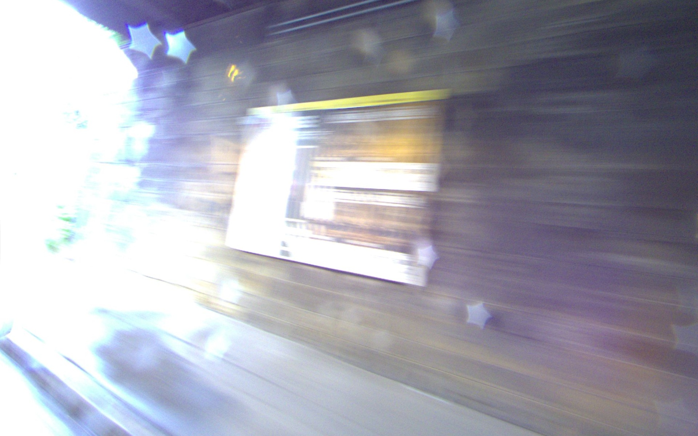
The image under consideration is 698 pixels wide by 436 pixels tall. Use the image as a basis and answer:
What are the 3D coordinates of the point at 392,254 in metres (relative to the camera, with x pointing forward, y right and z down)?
(3.44, 0.40, 0.24)

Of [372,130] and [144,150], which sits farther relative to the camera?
[144,150]

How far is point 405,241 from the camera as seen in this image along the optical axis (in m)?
3.38

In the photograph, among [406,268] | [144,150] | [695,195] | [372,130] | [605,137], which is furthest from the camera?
[144,150]

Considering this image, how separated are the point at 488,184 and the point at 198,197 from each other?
392cm

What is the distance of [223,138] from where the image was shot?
495 cm

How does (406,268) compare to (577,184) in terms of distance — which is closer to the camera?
(577,184)

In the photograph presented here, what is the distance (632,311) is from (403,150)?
216cm

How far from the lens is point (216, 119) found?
5077 mm

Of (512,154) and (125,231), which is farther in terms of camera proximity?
(125,231)

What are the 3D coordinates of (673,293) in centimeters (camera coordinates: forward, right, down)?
(238, 214, 42)

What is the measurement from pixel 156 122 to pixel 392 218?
4.63 m

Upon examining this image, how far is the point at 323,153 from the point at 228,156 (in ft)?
5.32

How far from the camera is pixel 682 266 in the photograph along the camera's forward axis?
2374 millimetres

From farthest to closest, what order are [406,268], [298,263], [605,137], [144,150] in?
[144,150]
[298,263]
[406,268]
[605,137]

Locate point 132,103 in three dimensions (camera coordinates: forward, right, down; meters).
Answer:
(6.41, -3.90, -2.14)

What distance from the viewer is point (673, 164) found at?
245cm

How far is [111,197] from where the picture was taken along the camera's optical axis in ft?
21.1

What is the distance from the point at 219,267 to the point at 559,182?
3.94 metres

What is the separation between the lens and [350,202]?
12.3 feet

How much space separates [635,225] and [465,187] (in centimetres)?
122

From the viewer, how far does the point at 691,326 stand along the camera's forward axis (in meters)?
2.31

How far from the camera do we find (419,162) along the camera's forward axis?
133 inches
